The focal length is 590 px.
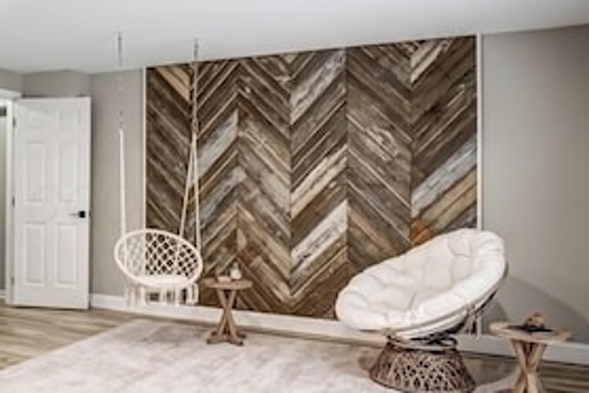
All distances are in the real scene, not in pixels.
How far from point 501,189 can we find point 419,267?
1.05 meters

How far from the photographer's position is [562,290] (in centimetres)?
520

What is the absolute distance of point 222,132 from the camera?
589 centimetres

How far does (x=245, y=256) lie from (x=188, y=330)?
0.91 meters

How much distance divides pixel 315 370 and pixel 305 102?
2480 mm

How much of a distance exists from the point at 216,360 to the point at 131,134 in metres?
2.76

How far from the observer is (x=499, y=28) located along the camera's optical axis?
17.1ft

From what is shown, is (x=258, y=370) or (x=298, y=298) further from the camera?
(x=298, y=298)

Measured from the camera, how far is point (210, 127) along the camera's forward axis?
5.92m

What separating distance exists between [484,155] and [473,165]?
0.38ft

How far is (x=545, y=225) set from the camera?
5.25 metres

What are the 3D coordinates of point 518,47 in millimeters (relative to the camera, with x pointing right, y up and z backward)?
(1715, 1196, -5305)

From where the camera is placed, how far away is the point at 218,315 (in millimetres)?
5885

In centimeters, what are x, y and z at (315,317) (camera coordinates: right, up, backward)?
(15, -112, -560)

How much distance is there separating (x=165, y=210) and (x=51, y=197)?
1.29 m

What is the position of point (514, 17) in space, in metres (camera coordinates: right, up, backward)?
(1.55, 1.32, -4.90)

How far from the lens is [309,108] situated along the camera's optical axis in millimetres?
5660

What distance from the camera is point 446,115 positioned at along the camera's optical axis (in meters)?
5.37

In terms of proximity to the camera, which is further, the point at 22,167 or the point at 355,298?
the point at 22,167

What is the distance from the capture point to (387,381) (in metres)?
4.18

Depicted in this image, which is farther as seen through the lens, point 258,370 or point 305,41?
point 305,41
